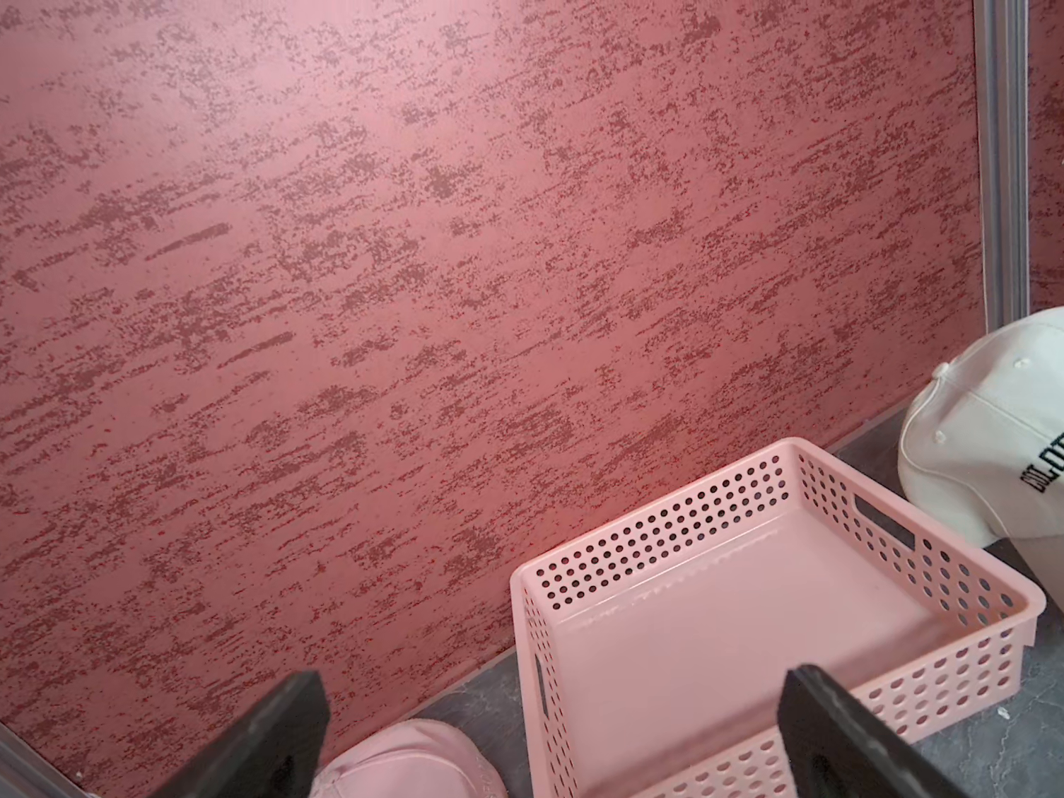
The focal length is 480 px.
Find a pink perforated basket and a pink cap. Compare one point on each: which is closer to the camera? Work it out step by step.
Pink perforated basket: pixel (650, 529), depth: about 51.9 cm
Pink cap: pixel (408, 785), depth: about 34.0 cm
Depths: 34.0 < 51.9
Closer: pink cap
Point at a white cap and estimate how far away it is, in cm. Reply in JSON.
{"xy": [1055, 454], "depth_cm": 29.5}
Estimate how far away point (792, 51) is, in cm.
48.3
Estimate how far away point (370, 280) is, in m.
0.417
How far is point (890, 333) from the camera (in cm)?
62.7
